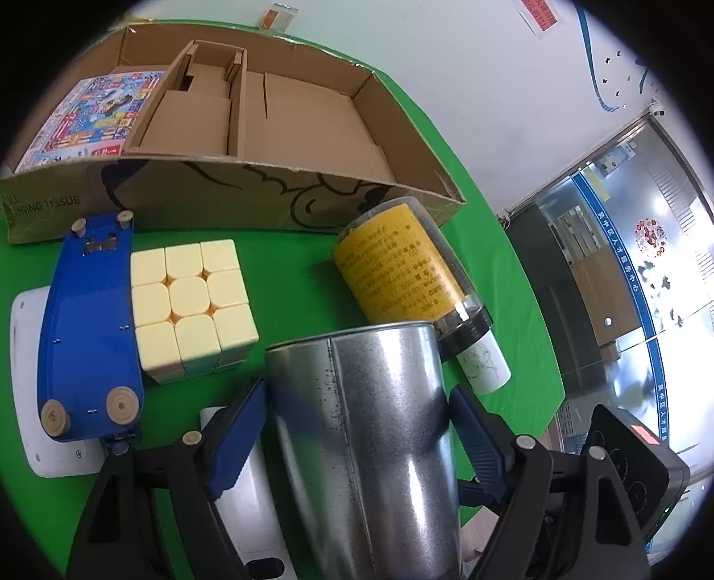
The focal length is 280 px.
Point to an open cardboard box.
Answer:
[286,195]

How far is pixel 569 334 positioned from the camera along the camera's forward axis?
5.547ft

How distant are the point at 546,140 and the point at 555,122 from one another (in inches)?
6.38

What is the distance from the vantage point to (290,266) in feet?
0.729

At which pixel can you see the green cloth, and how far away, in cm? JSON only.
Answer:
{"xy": [295, 285], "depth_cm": 21.9}

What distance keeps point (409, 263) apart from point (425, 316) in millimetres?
39

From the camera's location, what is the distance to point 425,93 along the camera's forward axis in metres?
0.862

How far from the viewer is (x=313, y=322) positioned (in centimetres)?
21.3

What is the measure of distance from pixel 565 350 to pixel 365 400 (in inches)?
91.75

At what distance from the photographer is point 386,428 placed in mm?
105

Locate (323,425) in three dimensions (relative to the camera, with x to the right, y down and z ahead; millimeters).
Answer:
(-14, 50, 108)

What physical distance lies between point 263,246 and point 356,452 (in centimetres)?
17.4

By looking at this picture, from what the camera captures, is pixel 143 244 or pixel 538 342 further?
pixel 538 342

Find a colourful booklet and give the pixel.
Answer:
(94, 117)

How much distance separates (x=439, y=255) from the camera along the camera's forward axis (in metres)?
0.194

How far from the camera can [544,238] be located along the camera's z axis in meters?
1.802

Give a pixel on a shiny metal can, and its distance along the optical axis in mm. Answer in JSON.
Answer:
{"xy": [369, 428], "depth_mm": 105}

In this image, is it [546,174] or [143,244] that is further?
[546,174]

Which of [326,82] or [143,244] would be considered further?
[326,82]

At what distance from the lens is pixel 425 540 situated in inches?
3.51

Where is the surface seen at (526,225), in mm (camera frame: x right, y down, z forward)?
(1406, -681, 1903)

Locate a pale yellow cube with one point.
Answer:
(192, 308)
